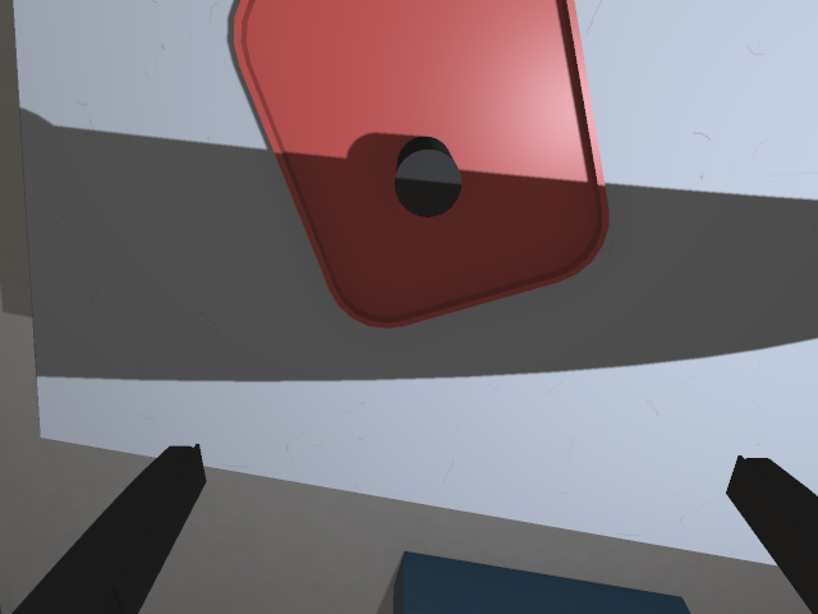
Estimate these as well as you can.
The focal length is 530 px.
Q: Shift needed to aim at the cylinder, excluding any forward motion? Report lengths in cm.
A: left 0.4cm / up 1.0cm
Q: Shift needed to aim at the point at <67, 69>, excluding any forward motion? Report lengths in cm.
A: left 25.4cm / up 6.9cm
Q: Shift needed to aim at the point at <357, 136>, excluding any forward motion? Report lengths in cm.
A: left 5.4cm / up 2.6cm
Q: My fingers vs the point at <602, 452>: how far apart, left to right? Report lengths in cm.
A: right 16.5cm
Q: how far till the fingertips are even with the cylinder
Report lengths in cm.
A: 24.2cm
Q: Figure out the distance from the fingertips to the tray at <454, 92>. Report lengths in cm.
A: 32.4cm
Q: Suppose you drive the end effector forward by 14cm. Would you still come up short of the point at <357, 136>? Answer yes or no.
A: yes
